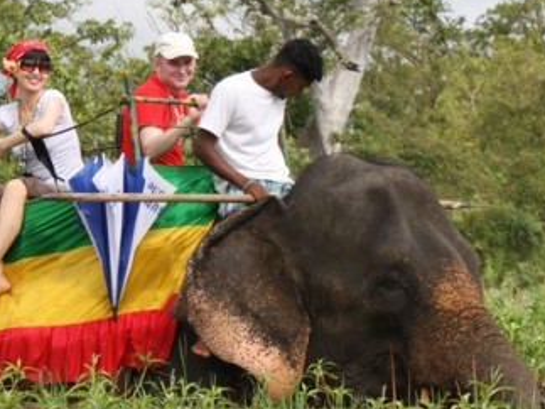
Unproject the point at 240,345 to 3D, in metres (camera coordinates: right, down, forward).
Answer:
(-0.14, 0.60, 9.32)

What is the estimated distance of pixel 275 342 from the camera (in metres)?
9.35

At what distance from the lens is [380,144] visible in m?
35.9

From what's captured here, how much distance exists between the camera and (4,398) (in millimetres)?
7868

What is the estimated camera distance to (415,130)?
34.2 meters

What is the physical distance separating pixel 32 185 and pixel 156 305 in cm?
90

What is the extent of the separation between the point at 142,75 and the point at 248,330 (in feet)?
83.9

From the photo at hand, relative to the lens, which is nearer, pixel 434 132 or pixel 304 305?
pixel 304 305

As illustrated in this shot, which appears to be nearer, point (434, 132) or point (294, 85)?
point (294, 85)

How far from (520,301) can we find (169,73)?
5815 mm

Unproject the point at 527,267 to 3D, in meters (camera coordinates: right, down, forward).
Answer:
(3.06, 0.76, 26.10)

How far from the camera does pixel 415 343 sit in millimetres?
9175

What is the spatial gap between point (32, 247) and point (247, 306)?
1572 millimetres

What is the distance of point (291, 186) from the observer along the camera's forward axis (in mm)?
9920

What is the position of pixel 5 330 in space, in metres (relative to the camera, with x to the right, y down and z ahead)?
(-1.25, 0.59, 10.34)

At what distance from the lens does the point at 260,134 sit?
9.95 meters

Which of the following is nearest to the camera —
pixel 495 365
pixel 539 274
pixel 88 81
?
pixel 495 365

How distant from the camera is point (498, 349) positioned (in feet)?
29.7

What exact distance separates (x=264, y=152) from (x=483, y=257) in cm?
1861

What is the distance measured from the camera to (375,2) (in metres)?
37.9

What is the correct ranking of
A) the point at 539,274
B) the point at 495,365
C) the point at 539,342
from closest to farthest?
the point at 495,365
the point at 539,342
the point at 539,274

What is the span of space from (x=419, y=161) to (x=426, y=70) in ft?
37.2

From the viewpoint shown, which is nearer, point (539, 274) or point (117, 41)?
point (539, 274)
